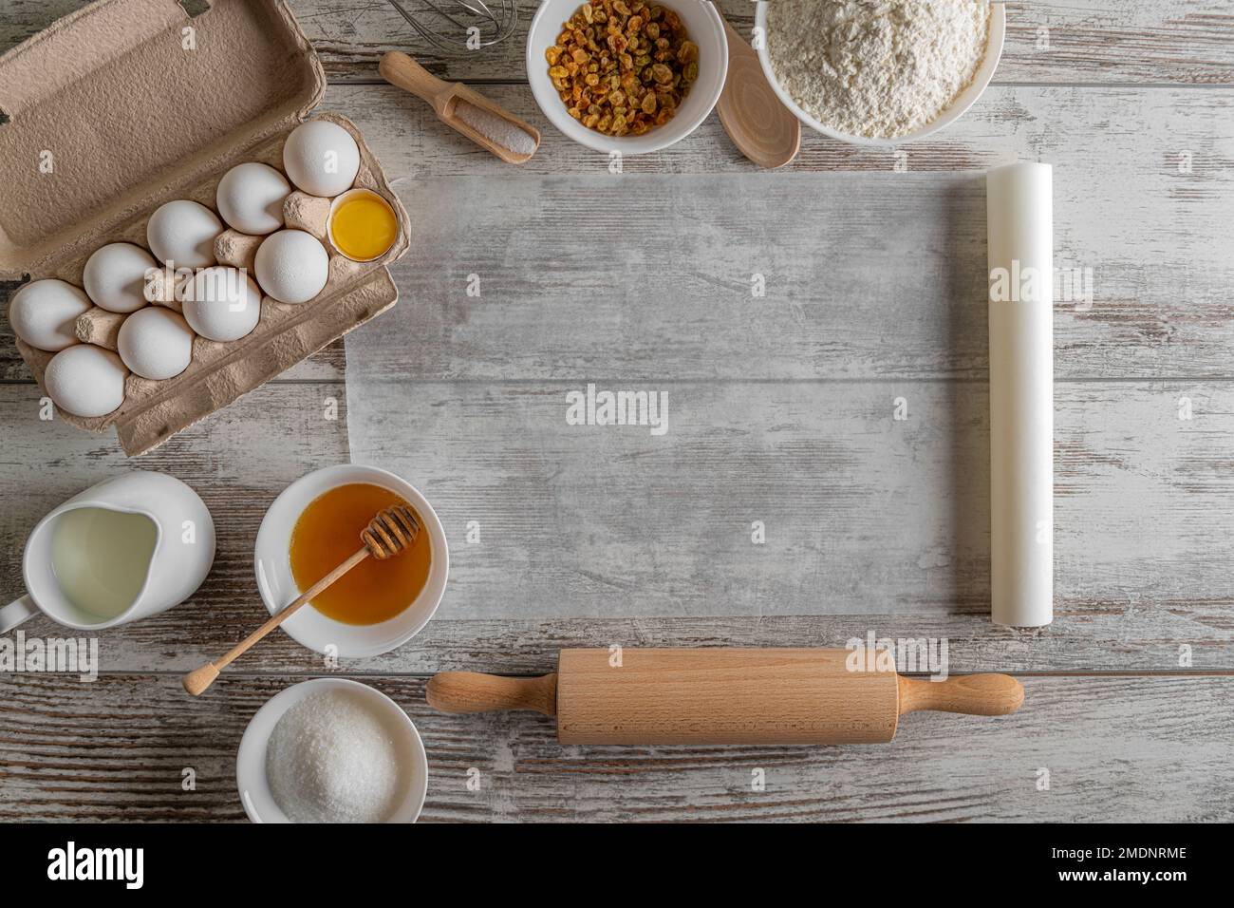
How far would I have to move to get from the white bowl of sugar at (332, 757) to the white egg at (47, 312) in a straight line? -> 12.1 inches
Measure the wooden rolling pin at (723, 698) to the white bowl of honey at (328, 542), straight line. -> 10.2 inches
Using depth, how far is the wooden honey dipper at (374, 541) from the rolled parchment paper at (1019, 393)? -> 15.9 inches
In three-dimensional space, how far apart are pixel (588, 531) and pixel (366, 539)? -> 5.5 inches
